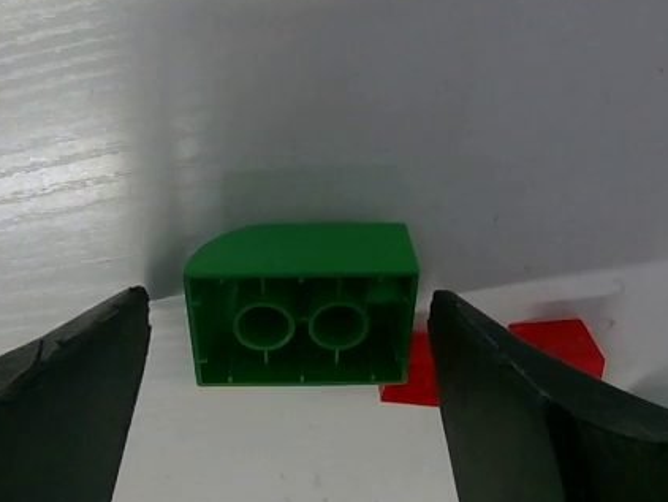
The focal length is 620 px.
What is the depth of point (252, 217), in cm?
14.3
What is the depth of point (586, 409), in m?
0.078
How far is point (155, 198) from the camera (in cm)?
14.0
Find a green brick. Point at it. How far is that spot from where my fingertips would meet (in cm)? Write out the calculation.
Where the fingertips would meet: pixel (286, 305), depth: about 14.9 cm
Green brick: pixel (298, 306), depth: about 13.2 cm
Ahead = object depth - fingertip depth = 13.2 - 14.9 = -1.7 cm
Right of the fingertips: about 0.3 cm
Down from the fingertips: about -0.2 cm
Straight-line distance = sqrt(ahead^2 + right^2 + down^2) = sqrt((-1.7)^2 + 0.3^2 + (-0.2)^2) = 1.7 cm
